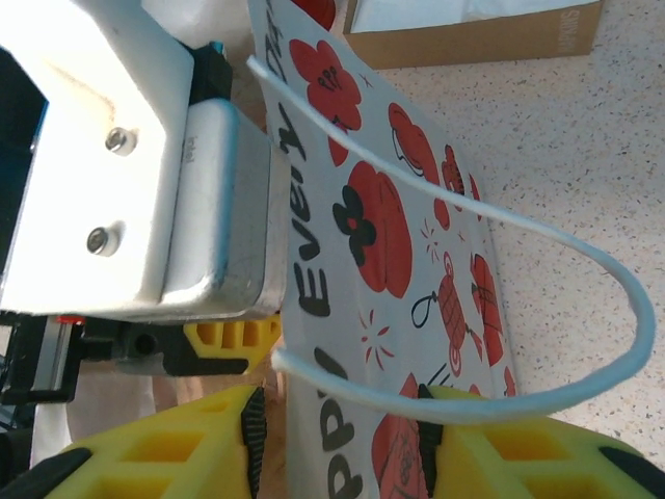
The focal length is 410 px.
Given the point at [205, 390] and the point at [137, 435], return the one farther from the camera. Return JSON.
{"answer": "point at [205, 390]"}
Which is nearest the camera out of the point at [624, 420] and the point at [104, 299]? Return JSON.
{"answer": "point at [104, 299]"}
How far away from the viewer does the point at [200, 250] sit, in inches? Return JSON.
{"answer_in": 2.7}
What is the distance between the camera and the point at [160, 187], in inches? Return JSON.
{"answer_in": 2.7}
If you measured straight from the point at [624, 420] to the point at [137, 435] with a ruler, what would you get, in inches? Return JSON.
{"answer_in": 12.8}
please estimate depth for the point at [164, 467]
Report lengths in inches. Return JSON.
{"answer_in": 2.3}
